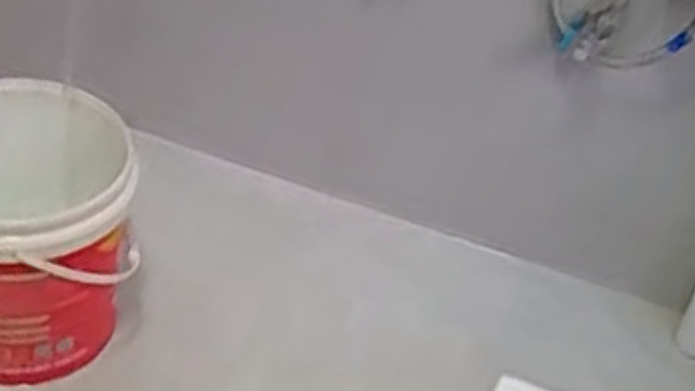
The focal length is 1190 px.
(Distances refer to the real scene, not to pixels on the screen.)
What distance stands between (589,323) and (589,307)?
0.032 metres

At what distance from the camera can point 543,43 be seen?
1.469 m

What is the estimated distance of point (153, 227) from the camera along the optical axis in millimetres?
1901

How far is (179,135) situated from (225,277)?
231mm

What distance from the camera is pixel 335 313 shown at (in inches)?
66.88

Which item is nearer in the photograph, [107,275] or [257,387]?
[107,275]

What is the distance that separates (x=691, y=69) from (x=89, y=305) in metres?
0.746

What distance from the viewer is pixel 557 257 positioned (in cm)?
170.0

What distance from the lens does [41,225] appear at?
1.250 meters

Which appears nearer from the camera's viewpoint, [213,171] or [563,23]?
[563,23]

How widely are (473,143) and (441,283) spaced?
0.209 m

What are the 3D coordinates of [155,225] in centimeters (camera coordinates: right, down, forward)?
(-31.0, 4.9, 189.5)

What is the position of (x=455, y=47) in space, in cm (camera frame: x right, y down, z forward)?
(13.6, -18.9, 152.2)

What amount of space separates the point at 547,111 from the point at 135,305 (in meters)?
0.601

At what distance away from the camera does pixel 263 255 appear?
186.3 centimetres

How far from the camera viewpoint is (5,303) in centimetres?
129.4

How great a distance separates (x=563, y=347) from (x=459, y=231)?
0.251 meters

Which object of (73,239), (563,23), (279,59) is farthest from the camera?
(279,59)

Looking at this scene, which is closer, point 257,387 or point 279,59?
point 257,387

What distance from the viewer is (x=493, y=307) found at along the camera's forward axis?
163.8 centimetres

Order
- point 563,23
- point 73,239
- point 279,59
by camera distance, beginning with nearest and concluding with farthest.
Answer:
point 73,239
point 563,23
point 279,59

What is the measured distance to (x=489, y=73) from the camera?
152.8 centimetres

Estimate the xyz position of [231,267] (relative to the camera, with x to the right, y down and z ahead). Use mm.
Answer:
(-186, 115, 1887)
